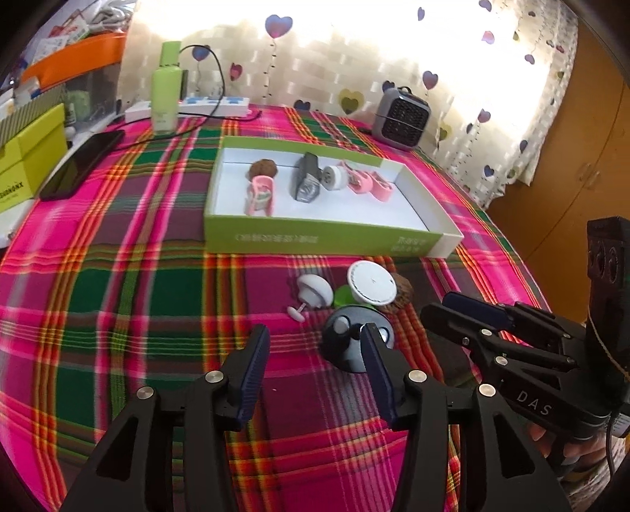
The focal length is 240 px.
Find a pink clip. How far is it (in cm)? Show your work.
Position in the image: (261, 187)
Edges: (247, 195), (273, 195)
Size in pixels = 273 − 247 = 26 px
Physical size ≈ 2.2 cm
Distance = focal length × physical size ÷ size in pixels = 240 × 2.2 ÷ 26 = 20.3 cm
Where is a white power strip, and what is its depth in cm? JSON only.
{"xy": [232, 107], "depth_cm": 35.8}
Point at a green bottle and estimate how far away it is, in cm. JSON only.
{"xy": [167, 93], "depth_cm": 23.3}
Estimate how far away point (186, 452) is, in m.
0.042
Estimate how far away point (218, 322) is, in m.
0.139
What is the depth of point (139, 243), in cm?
15.6
